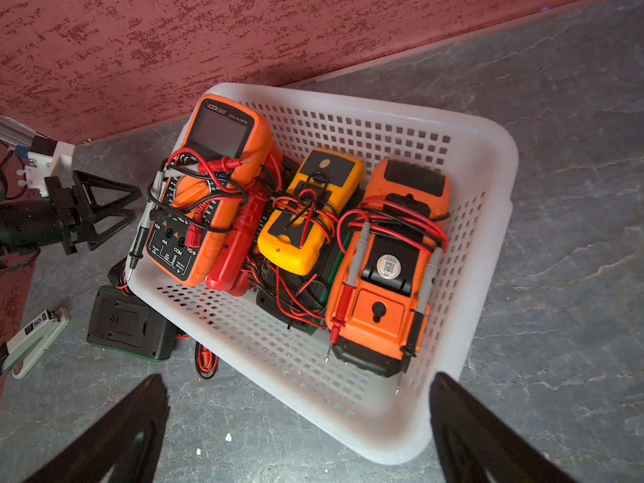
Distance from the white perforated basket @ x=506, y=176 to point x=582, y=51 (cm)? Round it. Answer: 24
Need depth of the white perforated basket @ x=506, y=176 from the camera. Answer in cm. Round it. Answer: 22
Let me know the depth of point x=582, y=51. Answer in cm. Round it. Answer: 33
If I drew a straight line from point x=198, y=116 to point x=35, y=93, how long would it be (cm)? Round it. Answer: 48
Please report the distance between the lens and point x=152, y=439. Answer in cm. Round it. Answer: 8
